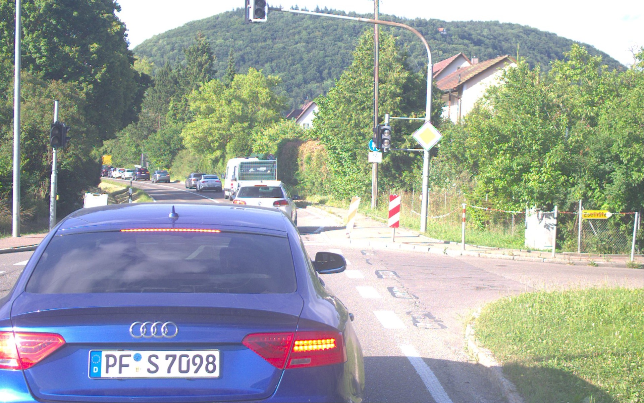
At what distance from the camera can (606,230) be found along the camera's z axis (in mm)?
27608

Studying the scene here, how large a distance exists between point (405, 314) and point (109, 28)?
6079 centimetres

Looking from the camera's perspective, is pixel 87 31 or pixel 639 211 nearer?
pixel 639 211

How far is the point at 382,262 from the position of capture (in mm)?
21654

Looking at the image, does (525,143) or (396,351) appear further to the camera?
(525,143)

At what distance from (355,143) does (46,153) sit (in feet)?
50.5

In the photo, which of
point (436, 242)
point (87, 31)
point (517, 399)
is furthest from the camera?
point (87, 31)

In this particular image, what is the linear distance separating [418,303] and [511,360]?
5375 mm

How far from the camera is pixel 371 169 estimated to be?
185ft

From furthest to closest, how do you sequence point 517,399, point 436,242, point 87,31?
point 87,31 → point 436,242 → point 517,399

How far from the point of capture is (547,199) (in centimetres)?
2736

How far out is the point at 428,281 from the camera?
58.2 feet

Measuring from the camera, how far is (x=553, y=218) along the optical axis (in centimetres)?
2789

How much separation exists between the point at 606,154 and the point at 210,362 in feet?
78.5

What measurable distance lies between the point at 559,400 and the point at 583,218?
20210 mm

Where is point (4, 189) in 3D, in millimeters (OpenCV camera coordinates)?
(-10727, -277, 39094)

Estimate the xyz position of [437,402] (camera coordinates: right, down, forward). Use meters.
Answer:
(0.82, 1.42, 8.02)

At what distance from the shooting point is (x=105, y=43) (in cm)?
6960

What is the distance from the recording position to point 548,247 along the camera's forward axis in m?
27.5

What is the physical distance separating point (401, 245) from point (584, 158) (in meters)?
5.09

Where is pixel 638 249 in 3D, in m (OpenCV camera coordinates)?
(7.61, 1.23, 27.44)

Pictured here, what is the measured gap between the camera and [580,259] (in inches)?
996

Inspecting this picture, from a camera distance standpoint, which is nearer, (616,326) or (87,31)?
(616,326)
